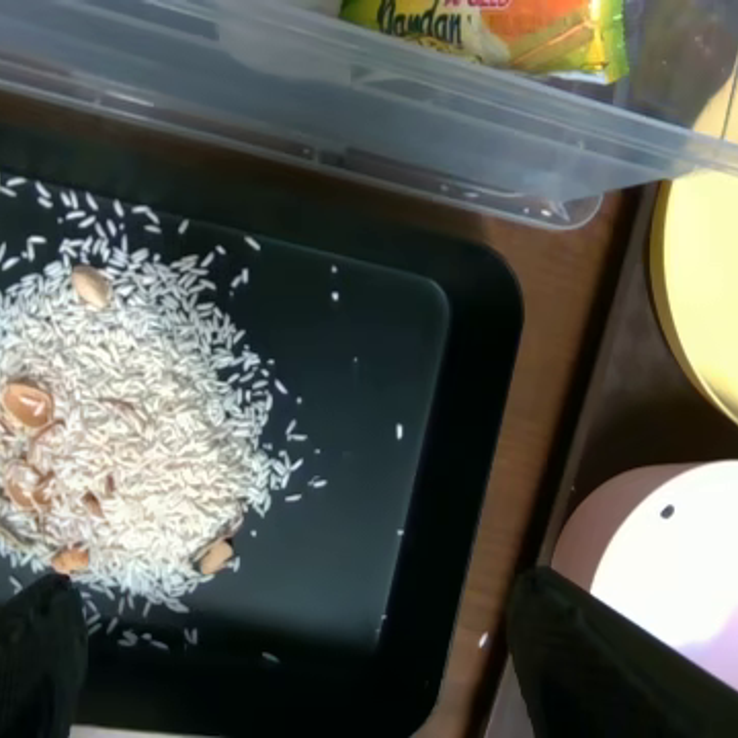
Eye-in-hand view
- the rice at x=111, y=419 side relative to gripper (left/right): left
- lateral correction for the black tray at x=480, y=472: right 7cm
